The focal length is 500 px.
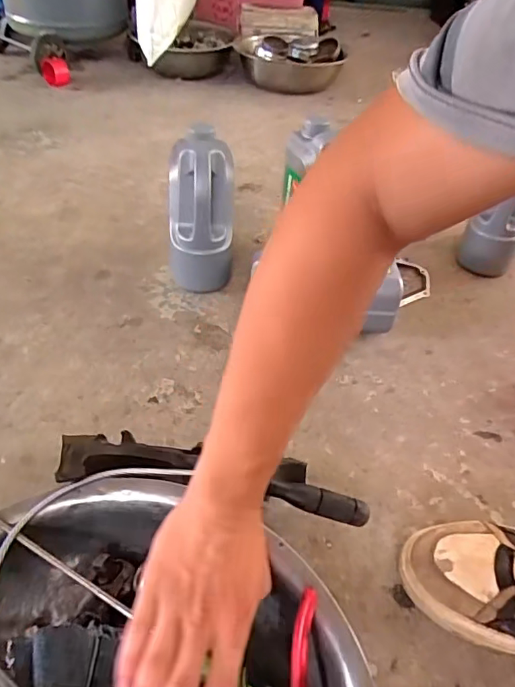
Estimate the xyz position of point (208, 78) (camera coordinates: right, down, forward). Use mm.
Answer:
(-161, -874, 1662)

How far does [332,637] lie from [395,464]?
267 millimetres

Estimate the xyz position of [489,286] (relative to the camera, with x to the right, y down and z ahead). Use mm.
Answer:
(391, -96, 849)

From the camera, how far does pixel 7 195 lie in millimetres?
963

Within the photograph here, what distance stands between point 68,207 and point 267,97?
88.7cm

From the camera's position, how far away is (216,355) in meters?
0.69

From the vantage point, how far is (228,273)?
82.4 centimetres

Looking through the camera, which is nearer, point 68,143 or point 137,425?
point 137,425

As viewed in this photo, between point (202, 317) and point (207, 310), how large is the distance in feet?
0.06

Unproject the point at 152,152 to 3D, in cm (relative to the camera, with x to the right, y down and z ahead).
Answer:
(-24.9, -45.3, 119.5)

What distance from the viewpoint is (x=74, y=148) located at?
115.5 centimetres

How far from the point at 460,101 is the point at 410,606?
0.44 m

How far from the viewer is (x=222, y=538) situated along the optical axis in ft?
1.16

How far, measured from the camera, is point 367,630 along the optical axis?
45.5 cm

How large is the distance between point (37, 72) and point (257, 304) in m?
1.52

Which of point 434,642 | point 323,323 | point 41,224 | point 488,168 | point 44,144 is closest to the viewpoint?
point 488,168

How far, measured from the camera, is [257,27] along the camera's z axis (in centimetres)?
174.7

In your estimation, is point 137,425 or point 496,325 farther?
point 496,325

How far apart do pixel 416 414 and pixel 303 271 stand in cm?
42.4

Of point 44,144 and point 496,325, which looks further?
point 44,144

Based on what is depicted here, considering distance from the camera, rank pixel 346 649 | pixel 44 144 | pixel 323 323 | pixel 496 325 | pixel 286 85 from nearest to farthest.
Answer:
pixel 323 323 < pixel 346 649 < pixel 496 325 < pixel 44 144 < pixel 286 85

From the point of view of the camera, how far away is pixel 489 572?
1.468ft

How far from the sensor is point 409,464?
589mm
